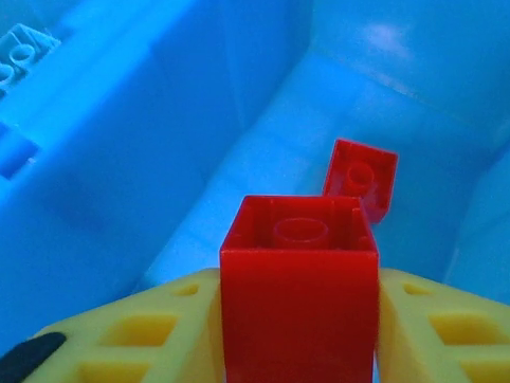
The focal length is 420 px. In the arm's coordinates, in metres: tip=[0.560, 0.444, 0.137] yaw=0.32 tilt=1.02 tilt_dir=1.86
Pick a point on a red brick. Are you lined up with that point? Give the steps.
Red brick: pixel (297, 295)
Spot straight below the gripper: (299, 289)
Gap right in the picture ≈ -0.001 m
Gap up in the picture ≈ -0.004 m
Picture right, in the arm's axes = (cos(yaw), sin(yaw)) = (cos(0.32), sin(0.32)) = (0.949, 0.315)
Picture up, in the arm's axes = (-sin(yaw), cos(yaw)) = (-0.315, 0.949)
Move = gap right × picture right + gap up × picture up = -0.001 × (0.949, 0.315) + (-0.004) × (-0.315, 0.949) = (0.000, -0.004) m
New position = tip + move = (0.560, 0.444) + (0.000, -0.004) = (0.560, 0.440) m
Distance to move = √(0.000² + (-0.004)²) = 0.004 m
Lined up (within 0.02 m)? 0.004 < 0.02, so yes
